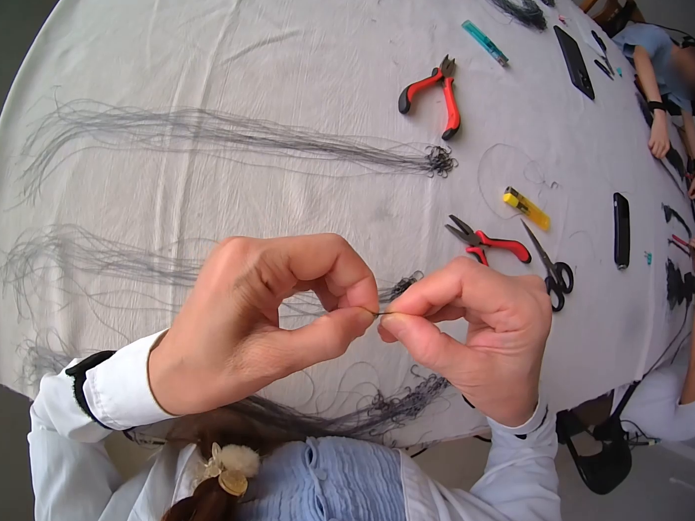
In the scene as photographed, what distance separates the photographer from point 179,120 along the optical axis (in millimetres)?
233

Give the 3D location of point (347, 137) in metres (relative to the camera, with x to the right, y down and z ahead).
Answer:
(0.001, -0.117, 0.273)

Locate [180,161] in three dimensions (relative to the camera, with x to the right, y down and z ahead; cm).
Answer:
(-14.9, -9.1, 23.5)

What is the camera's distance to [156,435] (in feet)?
0.746

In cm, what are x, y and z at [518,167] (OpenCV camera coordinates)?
(21.7, -11.9, 32.8)

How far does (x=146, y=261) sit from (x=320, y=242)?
197mm

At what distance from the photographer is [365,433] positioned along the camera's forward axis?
0.914ft

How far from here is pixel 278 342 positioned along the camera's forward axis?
11.4cm

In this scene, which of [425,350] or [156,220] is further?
[156,220]

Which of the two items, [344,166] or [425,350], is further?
[344,166]

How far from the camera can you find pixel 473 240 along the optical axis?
299 mm

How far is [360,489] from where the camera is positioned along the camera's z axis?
172mm

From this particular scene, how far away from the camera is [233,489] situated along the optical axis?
0.462 ft

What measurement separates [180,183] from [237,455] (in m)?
0.225

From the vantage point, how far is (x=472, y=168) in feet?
1.011

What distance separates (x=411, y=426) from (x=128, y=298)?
1.030 ft

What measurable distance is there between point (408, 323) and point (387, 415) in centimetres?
19.6

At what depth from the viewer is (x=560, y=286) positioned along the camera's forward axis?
0.342 m

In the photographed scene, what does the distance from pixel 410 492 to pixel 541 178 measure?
38.7 cm

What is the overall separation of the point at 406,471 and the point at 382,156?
28.8cm
